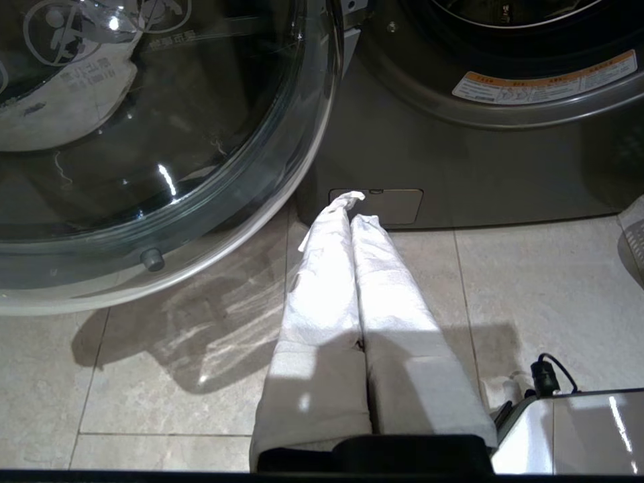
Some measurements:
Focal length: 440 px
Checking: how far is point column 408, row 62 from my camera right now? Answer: Roughly 59.1 cm.
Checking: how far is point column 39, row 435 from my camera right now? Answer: Roughly 72.1 cm.
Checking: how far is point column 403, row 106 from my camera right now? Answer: Roughly 61.9 cm.
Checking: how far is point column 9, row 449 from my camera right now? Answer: Roughly 71.1 cm.
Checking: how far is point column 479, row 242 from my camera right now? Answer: Roughly 89.2 cm.
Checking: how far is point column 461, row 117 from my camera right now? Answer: Roughly 64.3 cm.
